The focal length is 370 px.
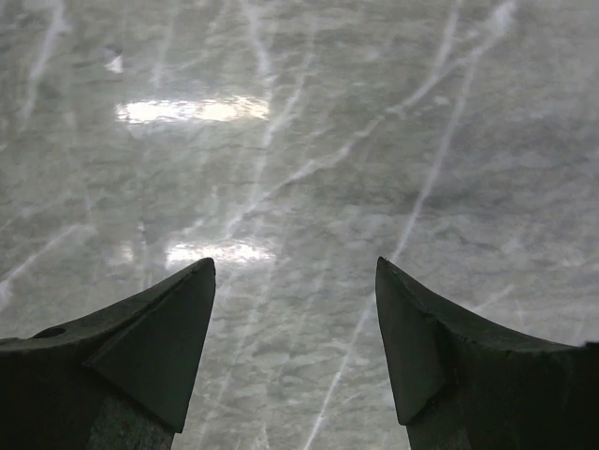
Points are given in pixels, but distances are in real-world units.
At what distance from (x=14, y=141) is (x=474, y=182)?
0.992 ft

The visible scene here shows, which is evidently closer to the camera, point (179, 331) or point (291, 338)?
point (179, 331)

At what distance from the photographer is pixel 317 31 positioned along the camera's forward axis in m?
0.22

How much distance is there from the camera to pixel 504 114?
22.3 cm

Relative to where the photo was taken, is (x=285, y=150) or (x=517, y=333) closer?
(x=517, y=333)

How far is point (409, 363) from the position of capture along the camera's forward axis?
99 mm

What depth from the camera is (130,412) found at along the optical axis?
80mm

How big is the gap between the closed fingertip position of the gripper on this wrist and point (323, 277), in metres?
0.11

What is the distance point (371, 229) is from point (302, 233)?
0.149 ft

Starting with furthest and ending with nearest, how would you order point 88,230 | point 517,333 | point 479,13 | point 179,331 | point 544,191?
point 88,230 > point 544,191 > point 479,13 > point 179,331 > point 517,333

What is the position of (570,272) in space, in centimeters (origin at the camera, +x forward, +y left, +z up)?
(24.6, -17.8, -3.3)

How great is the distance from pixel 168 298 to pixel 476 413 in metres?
0.08

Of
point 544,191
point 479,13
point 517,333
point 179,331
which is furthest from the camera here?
point 544,191

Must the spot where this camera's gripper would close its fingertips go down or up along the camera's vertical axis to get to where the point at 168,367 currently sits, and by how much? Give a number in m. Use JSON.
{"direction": "down", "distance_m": 0.021}

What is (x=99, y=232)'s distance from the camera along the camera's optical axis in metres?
0.26

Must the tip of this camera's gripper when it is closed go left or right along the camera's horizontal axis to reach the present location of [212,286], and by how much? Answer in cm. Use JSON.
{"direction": "left", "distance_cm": 3.2}

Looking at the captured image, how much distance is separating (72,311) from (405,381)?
0.26 meters

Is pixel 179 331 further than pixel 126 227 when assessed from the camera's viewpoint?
No

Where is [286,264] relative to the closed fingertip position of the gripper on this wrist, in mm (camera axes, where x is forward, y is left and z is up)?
(105, 8, -10)

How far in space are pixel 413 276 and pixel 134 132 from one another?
208mm

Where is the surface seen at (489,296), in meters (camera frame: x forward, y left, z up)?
(0.252, -0.126, -0.051)

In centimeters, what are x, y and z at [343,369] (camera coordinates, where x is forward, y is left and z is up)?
(27.2, -2.7, -10.9)

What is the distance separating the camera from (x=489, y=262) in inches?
9.71

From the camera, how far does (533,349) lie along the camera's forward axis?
6.1 cm

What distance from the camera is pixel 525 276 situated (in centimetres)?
24.8

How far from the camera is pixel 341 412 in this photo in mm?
282

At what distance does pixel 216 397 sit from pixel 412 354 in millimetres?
234
